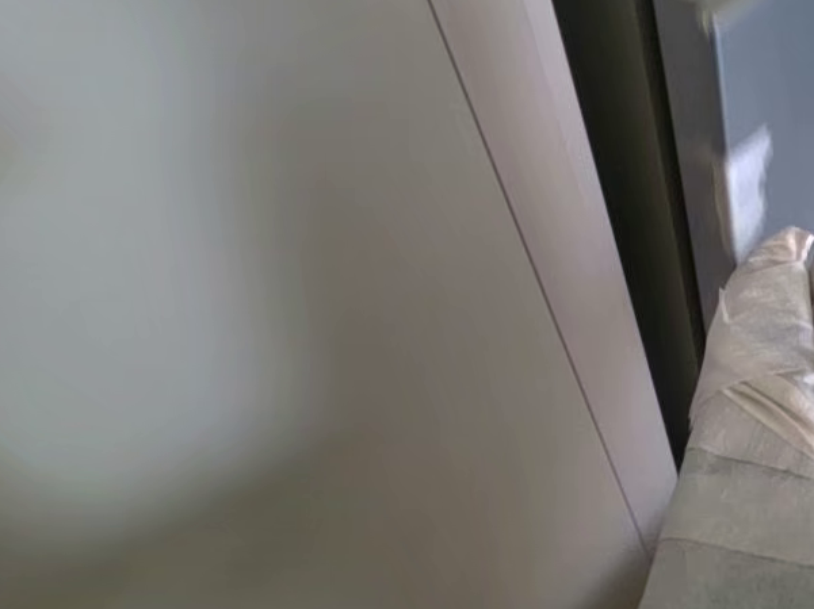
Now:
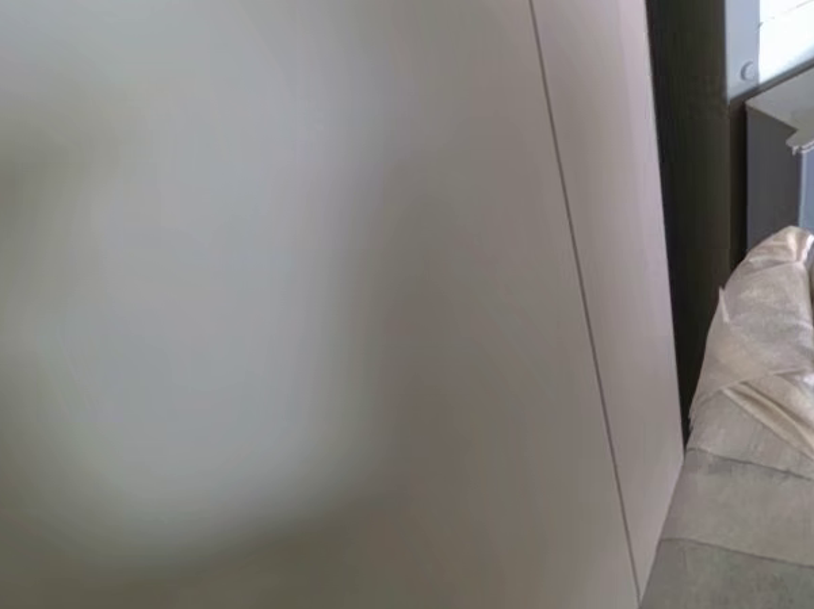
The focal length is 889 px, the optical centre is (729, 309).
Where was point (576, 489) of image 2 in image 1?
[537, 396]
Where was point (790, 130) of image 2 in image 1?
[698, 6]
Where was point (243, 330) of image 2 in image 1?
[145, 299]
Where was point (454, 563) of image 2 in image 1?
[426, 487]
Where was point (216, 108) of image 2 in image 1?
[48, 69]
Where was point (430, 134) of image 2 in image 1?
[303, 61]
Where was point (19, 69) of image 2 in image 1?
out of view
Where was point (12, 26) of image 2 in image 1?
out of view
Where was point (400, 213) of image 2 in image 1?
[289, 151]
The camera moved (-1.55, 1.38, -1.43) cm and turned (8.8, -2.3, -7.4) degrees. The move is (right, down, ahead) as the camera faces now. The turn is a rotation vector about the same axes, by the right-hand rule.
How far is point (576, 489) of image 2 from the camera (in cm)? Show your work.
In image 1: (537, 396)
Lens distortion: small
Without the rotation = (537, 396) rotated by (-8.8, 2.3, 7.4) degrees = (551, 511)
Shift in x = 551 - 576 = -25 px
Pixels from centre = 551 - 729 = -178 px
Depth = (focal length * move right - pixels from centre * move ahead) / shift = (889 * (-1.55) - (-178) * (-1.43)) / (-25) = (-1377.95 - 254.54) / (-25) = -1632.49 / (-25) = 65.3 cm
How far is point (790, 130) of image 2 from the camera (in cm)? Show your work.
In image 1: (698, 6)
Lens distortion: small
Without the rotation = (698, 6) rotated by (-8.8, 2.3, 7.4) degrees = (763, 152)
Shift in x = 763 - 790 = -27 px
Pixels from centre = 763 - 729 = 34 px
Depth = (focal length * move right - pixels from centre * move ahead) / shift = (889 * (-1.55) - 34 * (-1.43)) / (-27) = (-1377.95 - (-48.62)) / (-27) = -1329.33 / (-27) = 49.2 cm
